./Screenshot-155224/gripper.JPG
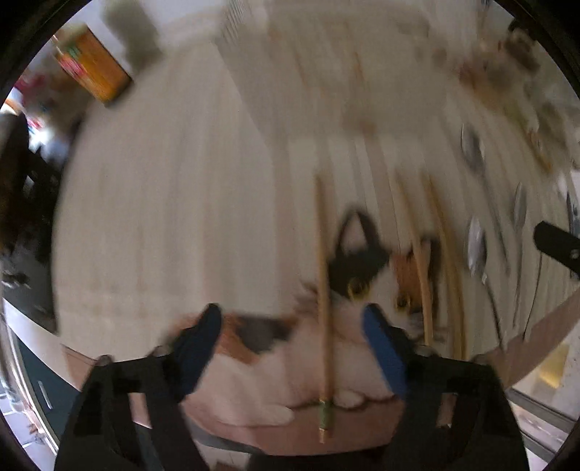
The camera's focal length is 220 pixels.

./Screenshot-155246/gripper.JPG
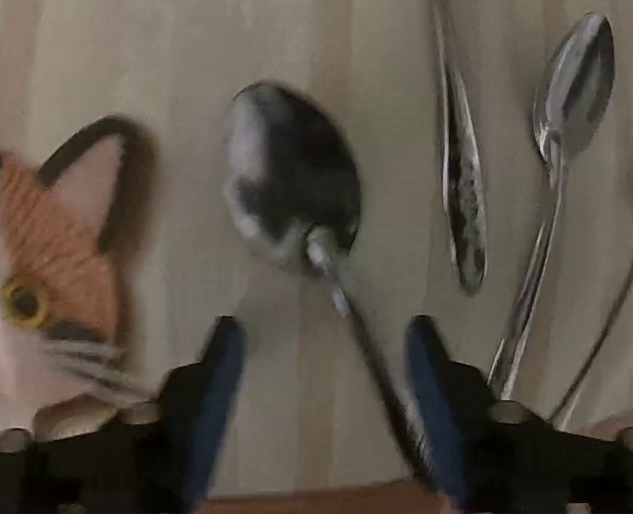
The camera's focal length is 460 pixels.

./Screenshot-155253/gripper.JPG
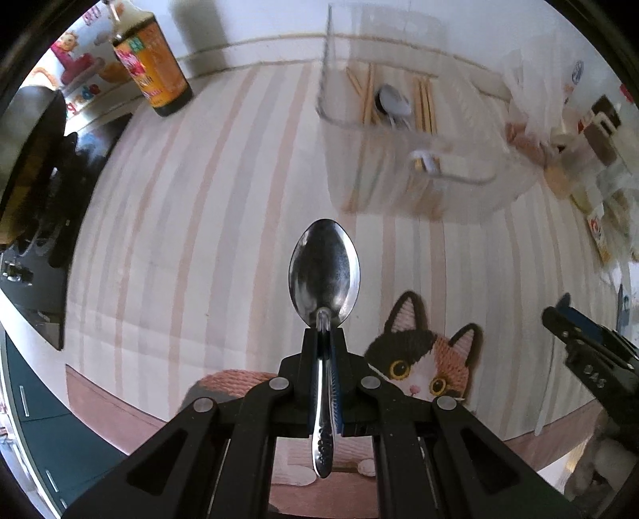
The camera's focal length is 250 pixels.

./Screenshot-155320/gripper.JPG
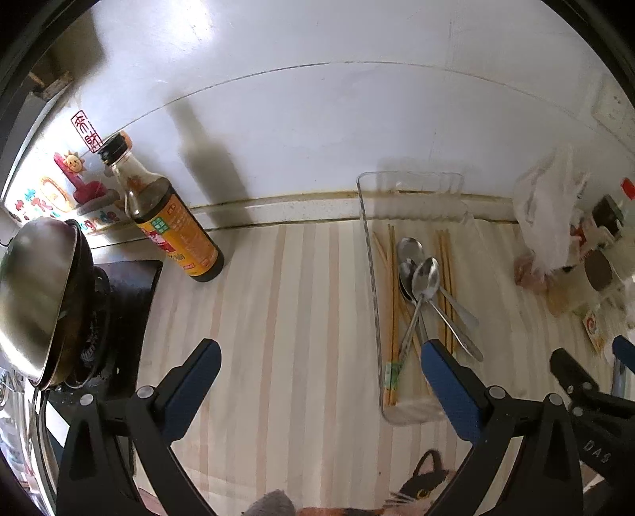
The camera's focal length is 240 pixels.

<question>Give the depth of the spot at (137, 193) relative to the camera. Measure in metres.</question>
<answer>0.197</answer>
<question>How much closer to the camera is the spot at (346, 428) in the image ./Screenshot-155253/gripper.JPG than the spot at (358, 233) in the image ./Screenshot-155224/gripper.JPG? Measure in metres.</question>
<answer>0.098</answer>
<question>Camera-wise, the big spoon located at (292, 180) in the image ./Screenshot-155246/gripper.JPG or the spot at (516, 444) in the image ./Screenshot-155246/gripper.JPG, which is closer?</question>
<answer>spot at (516, 444) in the image ./Screenshot-155246/gripper.JPG</answer>
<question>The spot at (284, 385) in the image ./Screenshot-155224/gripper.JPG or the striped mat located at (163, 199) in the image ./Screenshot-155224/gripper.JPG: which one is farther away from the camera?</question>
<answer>striped mat located at (163, 199) in the image ./Screenshot-155224/gripper.JPG</answer>
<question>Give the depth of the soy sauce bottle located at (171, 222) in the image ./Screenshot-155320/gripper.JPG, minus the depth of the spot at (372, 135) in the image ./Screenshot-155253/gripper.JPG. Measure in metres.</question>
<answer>0.131</answer>
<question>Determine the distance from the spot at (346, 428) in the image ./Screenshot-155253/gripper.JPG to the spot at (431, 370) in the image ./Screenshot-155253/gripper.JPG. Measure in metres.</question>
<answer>0.144</answer>
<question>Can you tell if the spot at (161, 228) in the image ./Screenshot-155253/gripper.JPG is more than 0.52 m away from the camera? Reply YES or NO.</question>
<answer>NO</answer>
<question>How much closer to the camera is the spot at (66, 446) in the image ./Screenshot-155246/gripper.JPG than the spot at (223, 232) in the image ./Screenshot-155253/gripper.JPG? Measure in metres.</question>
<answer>0.137</answer>
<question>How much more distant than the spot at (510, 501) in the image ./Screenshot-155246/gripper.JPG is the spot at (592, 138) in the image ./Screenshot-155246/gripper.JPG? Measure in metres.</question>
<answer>0.065</answer>
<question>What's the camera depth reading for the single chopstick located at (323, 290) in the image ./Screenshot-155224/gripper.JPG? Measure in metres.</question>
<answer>0.159</answer>
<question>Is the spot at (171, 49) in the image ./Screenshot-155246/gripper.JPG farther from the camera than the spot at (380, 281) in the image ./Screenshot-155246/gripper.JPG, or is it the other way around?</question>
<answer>spot at (380, 281) in the image ./Screenshot-155246/gripper.JPG</answer>
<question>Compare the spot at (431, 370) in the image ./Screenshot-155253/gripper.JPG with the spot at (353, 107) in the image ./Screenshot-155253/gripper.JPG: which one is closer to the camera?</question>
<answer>spot at (431, 370) in the image ./Screenshot-155253/gripper.JPG</answer>
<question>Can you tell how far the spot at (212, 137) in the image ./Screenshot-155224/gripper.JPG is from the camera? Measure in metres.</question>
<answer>0.181</answer>
